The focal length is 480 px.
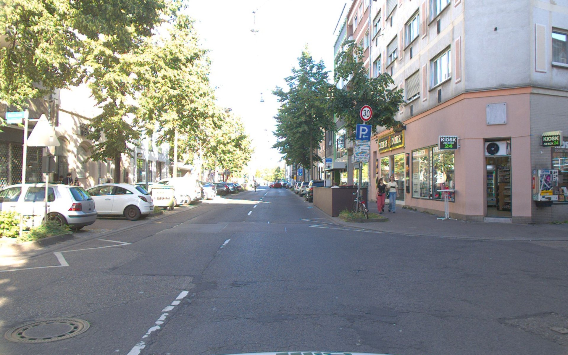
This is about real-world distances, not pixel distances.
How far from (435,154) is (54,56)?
1570 centimetres

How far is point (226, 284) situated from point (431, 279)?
3313mm

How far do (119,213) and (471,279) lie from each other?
15.2m

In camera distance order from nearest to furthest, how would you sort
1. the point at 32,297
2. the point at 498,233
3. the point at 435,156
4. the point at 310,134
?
1. the point at 32,297
2. the point at 498,233
3. the point at 435,156
4. the point at 310,134

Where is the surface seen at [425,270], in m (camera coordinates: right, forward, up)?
(2.50, 8.73, -1.66)

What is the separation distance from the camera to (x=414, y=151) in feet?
78.2

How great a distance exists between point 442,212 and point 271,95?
97.3 ft

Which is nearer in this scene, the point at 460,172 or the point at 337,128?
the point at 460,172

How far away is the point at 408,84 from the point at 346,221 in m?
9.77

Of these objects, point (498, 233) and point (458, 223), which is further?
point (458, 223)

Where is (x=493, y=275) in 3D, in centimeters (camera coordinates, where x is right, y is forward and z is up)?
(357, 834, -167)

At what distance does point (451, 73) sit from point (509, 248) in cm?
927

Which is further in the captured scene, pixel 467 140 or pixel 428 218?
pixel 428 218

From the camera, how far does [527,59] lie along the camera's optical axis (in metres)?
16.5

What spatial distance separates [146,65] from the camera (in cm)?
2024

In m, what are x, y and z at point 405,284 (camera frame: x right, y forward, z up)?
(1.83, 7.50, -1.64)

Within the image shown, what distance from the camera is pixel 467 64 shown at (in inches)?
691

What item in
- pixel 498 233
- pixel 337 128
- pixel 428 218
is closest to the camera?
pixel 498 233

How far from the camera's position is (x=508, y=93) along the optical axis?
55.0ft

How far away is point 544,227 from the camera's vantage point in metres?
15.7

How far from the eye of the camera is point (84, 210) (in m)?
14.1

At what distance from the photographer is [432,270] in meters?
8.76

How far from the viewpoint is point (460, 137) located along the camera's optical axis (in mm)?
18104
